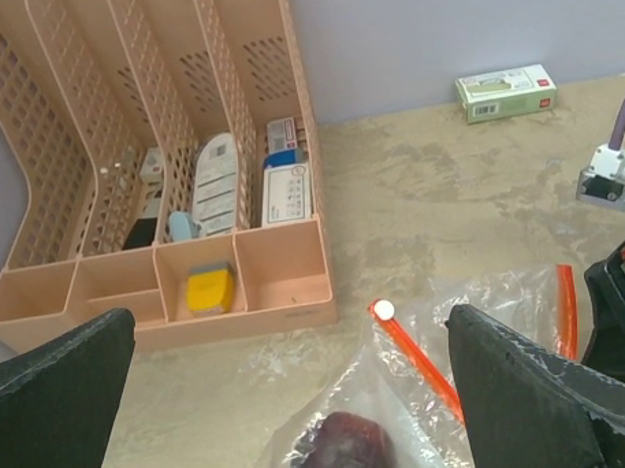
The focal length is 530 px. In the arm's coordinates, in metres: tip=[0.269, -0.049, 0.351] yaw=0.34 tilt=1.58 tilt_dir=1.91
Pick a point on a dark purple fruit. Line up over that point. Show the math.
Dark purple fruit: pixel (343, 456)
Where the gripper would land: below the picture
Offset right in the picture ≈ -0.015 m
Offset up in the picture ≈ 0.050 m
Picture right, in the arm's axes = (cos(yaw), sin(yaw)) = (cos(0.34), sin(0.34)) = (0.943, 0.333)
Picture up, in the arm's axes = (-sin(yaw), cos(yaw)) = (-0.333, 0.943)
Move = offset right · picture right + offset up · picture up = -0.015 · (0.943, 0.333) + 0.050 · (-0.333, 0.943) = (-0.031, 0.042) m
Goal = tip + move = (0.269, -0.049) + (-0.031, 0.042) = (0.238, -0.007) m
Length of the move = √((-0.031)² + 0.042²) = 0.052 m
Already lined up (within 0.02 m)? 0.052 ≥ 0.02, so no
